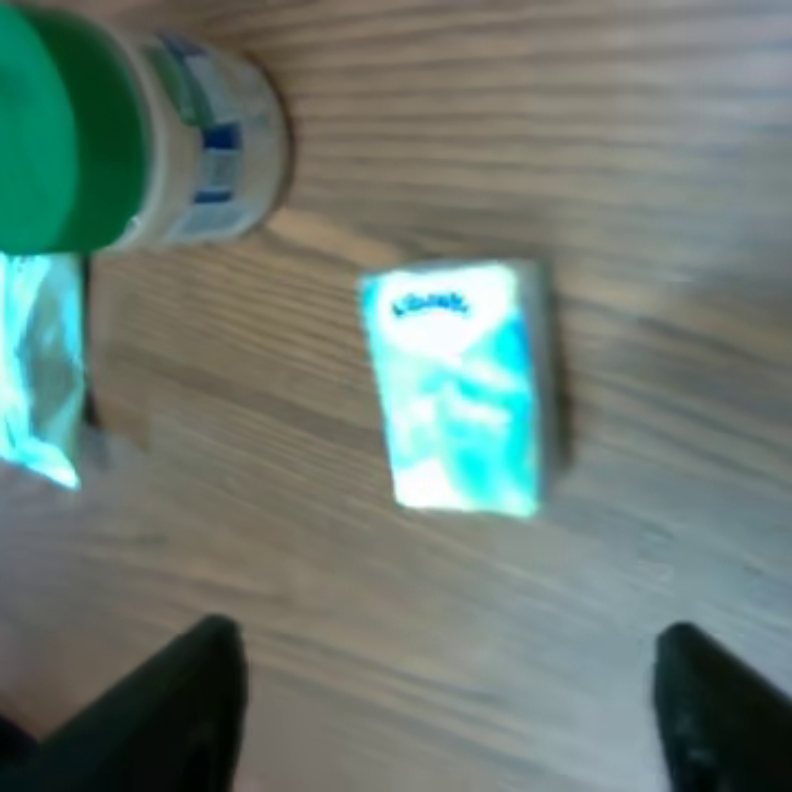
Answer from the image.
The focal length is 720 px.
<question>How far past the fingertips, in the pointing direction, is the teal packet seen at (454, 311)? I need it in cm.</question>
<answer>12.3</answer>
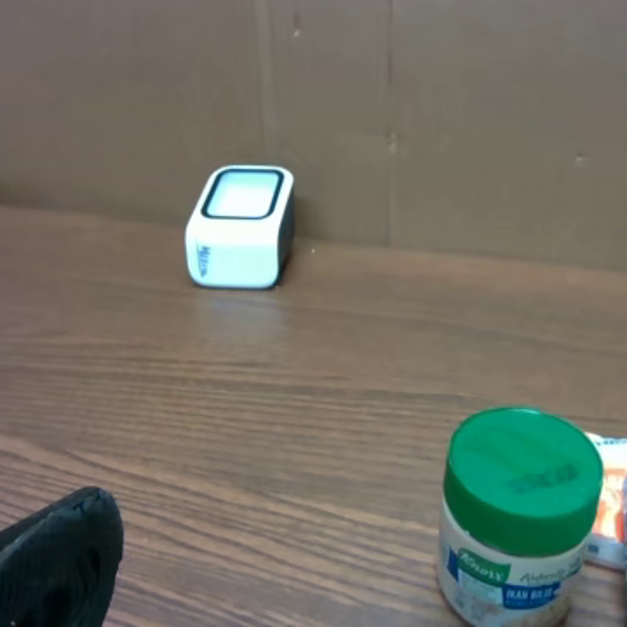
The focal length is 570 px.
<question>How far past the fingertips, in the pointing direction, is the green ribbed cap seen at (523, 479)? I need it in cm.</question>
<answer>10.7</answer>
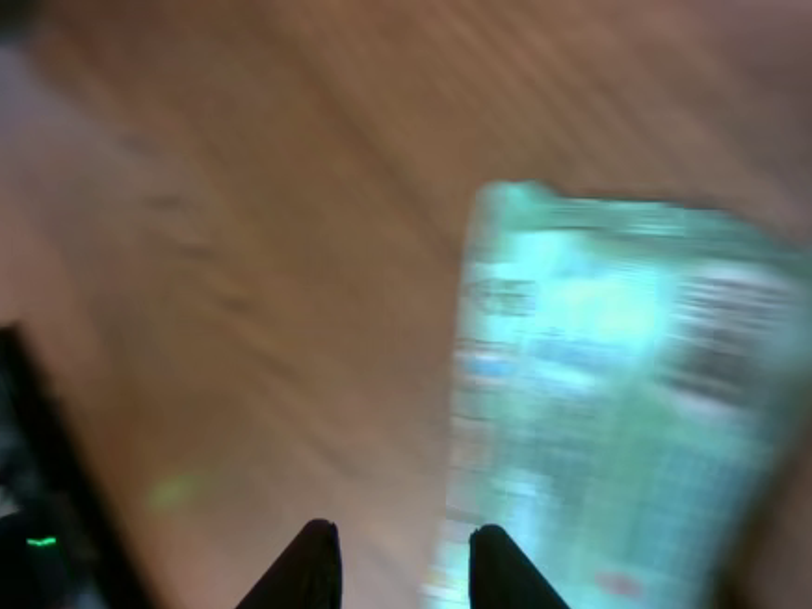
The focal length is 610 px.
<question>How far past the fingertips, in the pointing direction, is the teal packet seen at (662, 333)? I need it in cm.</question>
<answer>6.0</answer>
